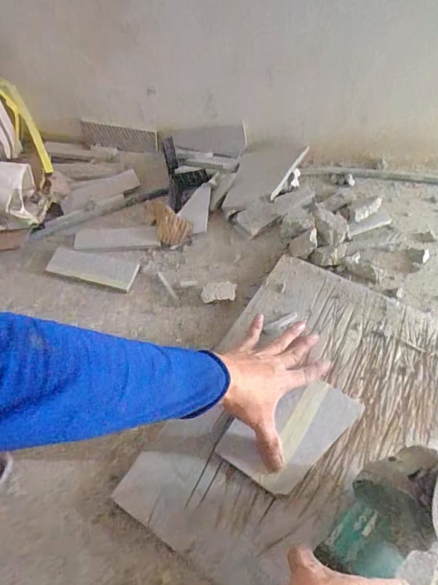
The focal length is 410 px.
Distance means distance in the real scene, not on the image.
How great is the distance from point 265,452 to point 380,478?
0.400 ft

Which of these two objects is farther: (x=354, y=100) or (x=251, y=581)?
(x=354, y=100)

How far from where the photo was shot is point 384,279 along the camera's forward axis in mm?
646

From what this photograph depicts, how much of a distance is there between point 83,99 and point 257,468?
30.09 inches

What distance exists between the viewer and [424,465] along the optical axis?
1.313ft

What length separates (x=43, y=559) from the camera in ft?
1.499

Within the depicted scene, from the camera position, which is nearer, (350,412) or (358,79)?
(350,412)

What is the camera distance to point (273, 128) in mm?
734

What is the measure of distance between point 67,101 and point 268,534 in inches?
33.34

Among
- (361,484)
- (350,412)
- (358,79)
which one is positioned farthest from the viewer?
(358,79)

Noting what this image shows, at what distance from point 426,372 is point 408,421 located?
74 mm

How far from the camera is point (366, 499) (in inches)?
15.85

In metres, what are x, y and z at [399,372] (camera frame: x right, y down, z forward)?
(0.239, 0.106, 0.537)

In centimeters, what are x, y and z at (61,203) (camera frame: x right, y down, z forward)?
(-28.8, -16.2, 74.0)

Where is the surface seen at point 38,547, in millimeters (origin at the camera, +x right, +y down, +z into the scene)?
(-206, 292, 464)

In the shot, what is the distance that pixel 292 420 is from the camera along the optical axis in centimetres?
49.8

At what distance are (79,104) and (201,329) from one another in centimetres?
56.4

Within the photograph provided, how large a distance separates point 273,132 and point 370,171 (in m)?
0.199

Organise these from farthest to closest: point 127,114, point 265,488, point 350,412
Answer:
point 127,114 > point 350,412 > point 265,488

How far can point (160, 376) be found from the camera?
1.153 feet

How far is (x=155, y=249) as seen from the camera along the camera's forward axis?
0.689 meters

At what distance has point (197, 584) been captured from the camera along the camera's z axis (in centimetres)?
43.3

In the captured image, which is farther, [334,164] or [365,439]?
[334,164]
